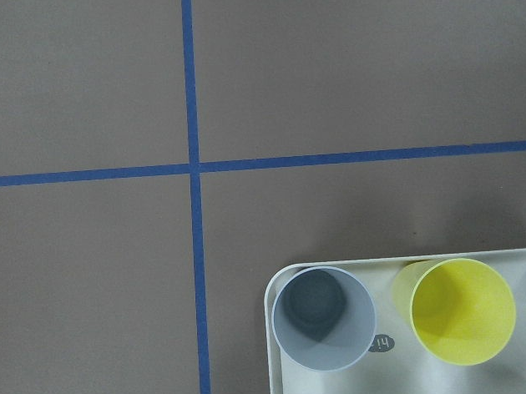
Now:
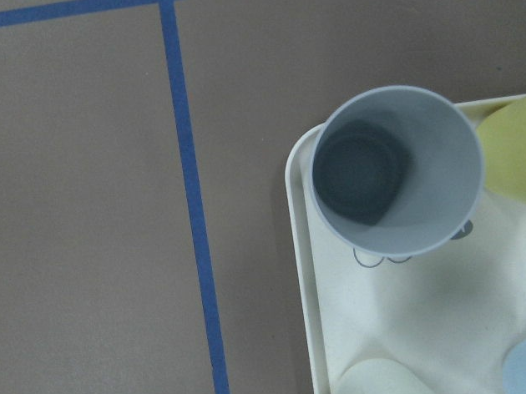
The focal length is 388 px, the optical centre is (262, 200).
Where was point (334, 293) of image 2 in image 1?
[294, 386]
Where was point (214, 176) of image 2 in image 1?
[215, 293]
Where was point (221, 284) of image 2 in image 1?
[214, 372]
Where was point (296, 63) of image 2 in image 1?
[278, 220]
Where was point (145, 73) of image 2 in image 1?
[176, 219]
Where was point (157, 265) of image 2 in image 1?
[169, 354]
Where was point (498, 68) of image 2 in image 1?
[415, 234]
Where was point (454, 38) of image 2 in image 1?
[385, 212]
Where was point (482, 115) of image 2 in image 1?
[400, 266]
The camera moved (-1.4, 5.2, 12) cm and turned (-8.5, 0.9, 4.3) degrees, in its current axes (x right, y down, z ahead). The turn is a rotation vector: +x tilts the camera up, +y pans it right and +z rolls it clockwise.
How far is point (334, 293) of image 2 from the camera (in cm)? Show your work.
Same point in image 1: (294, 386)
Lens distortion: small
Corrected for the turn = (294, 386) rotated by (8.5, -0.9, -4.3) degrees = (297, 317)
Parallax in x = 297 - 334 = -37 px
Pixels from centre = 297 - 262 = 35 px
Depth = (focal length * move right - pixels from centre * move ahead) / parallax = (388 * (-1.4) - 35 * 12) / (-37) = (-543.2 - 420) / (-37) = -963.2 / (-37) = 26.0 cm
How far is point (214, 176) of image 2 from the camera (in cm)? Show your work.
Same point in image 1: (215, 293)
Lens distortion: small
Corrected for the turn = (215, 293) rotated by (8.5, -0.9, -4.3) degrees = (215, 237)
Parallax in y = 237 - 176 = 61 px
Pixels from centre = 237 - 200 = 37 px
Depth = (focal length * move down - pixels from centre * move ahead) / parallax = (388 * 5.2 - 37 * 12) / 61 = (2017.6 - 444) / 61 = 1573.6 / 61 = 25.8 cm
